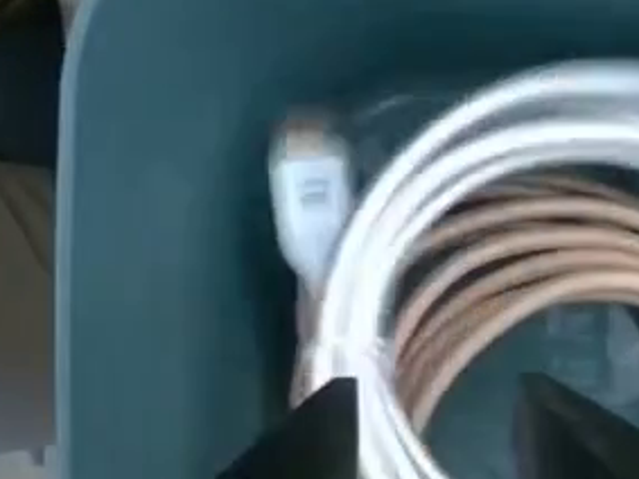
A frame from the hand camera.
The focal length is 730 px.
Answer this for the image: the surface at 226,75 closer to the camera than the surface at 579,177?
A: No B: Yes
B
the camera and the surface at 364,98 less than 4 in apart?
A: No B: Yes
A
What's the as-the-crow-flies distance from the surface at 364,98 to the surface at 226,75?
A: 1.2 in B: 2.6 in C: 1.7 in D: 0.8 in
B
Could you estimate how far the surface at 482,437 is from the camera?
A: 6.0 in B: 8.8 in C: 4.1 in
B
So how far away from us is the surface at 159,272 in this picture?
A: 1.8 in B: 6.3 in C: 3.3 in
B
Depth reading at the surface at 389,240?
A: 4.0 in B: 7.2 in
B
